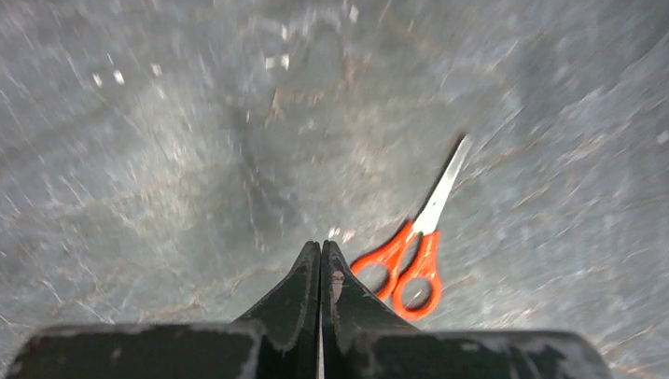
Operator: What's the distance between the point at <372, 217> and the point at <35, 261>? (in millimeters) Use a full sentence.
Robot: The real-world distance between the point at <372, 217> and the point at <35, 261> is approximately 141 millimetres.
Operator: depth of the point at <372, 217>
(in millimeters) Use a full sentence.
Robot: The point at <372, 217> lies at roughly 182 millimetres from the camera.
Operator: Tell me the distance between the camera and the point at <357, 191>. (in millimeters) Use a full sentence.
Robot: Relative to the camera, the point at <357, 191> sits at a depth of 177 millimetres.
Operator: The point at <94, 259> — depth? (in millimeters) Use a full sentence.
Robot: Looking through the camera, the point at <94, 259> is about 162 millimetres away.
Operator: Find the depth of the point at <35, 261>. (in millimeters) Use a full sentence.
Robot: The depth at the point at <35, 261> is 158 millimetres.
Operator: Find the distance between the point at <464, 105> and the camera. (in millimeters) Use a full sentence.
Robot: In this image, the depth of the point at <464, 105> is roughly 175 millimetres.
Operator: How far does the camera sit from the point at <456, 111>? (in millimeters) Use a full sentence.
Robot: The distance between the lens and the point at <456, 111> is 175 millimetres.
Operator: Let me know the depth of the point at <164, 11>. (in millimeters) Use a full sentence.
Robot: The distance between the lens and the point at <164, 11> is 142 millimetres.
